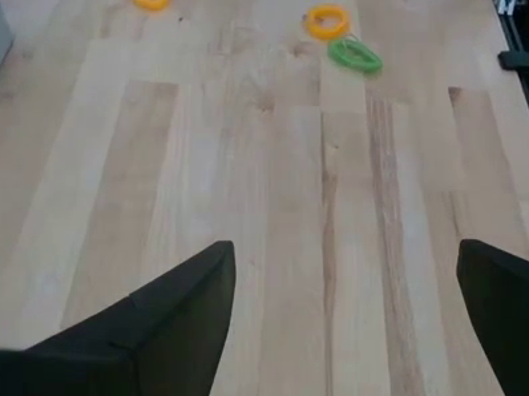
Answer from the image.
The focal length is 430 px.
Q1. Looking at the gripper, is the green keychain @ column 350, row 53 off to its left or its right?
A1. Right, I think.

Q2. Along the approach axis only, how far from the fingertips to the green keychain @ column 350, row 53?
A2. Roughly 38.7 centimeters ahead of the tips.

